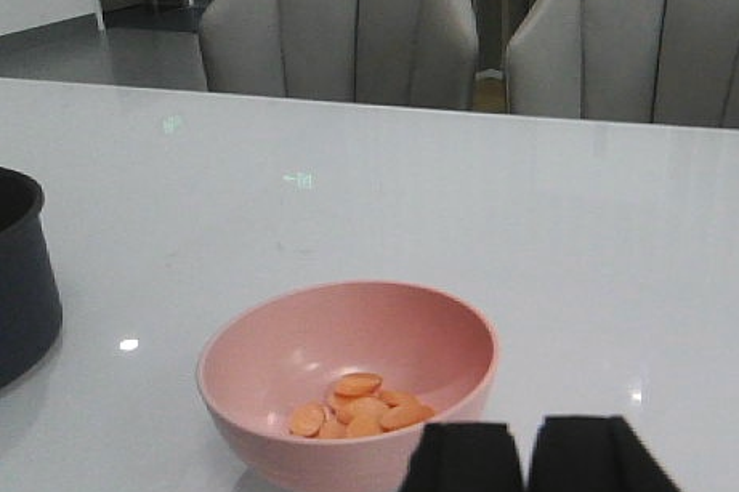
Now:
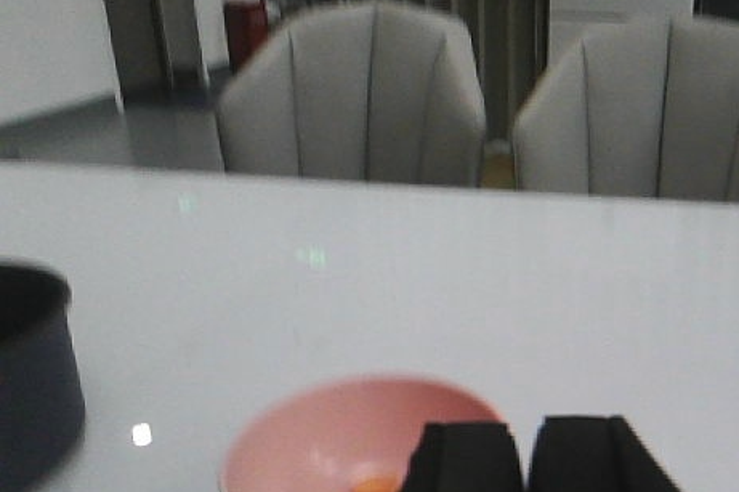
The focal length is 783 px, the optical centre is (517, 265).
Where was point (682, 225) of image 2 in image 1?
[675, 147]
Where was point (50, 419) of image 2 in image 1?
[27, 318]
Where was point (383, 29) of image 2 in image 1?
out of view
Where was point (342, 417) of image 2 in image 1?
[325, 320]
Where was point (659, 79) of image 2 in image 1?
[657, 2]
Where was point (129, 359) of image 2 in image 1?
[109, 267]
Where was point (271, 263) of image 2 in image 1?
[255, 177]
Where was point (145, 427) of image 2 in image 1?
[125, 327]
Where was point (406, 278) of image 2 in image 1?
[393, 194]
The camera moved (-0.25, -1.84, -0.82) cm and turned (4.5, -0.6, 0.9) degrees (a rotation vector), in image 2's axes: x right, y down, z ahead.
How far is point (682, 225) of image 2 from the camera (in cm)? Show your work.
Same point in image 1: (675, 147)
Lens distortion: small
Corrected for the turn = (675, 147) rotated by (-4.5, 0.6, -0.9) degrees = (681, 207)
Parallax in y = 207 − 225 = -18 px
Pixels from centre = 207 − 265 = -58 px
Depth = (focal length × move down − pixels from centre × move ahead) ÷ parallax = (783 × (-1.84) − (-58) × (-0.82)) ÷ (-18) = (-1440.72 − 47.56) ÷ (-18) = -1488.28 ÷ (-18) = 82.7 cm
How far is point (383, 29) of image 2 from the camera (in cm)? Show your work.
Same point in image 1: out of view, so can't triangulate
Depth by eye ≈ 134.5 cm
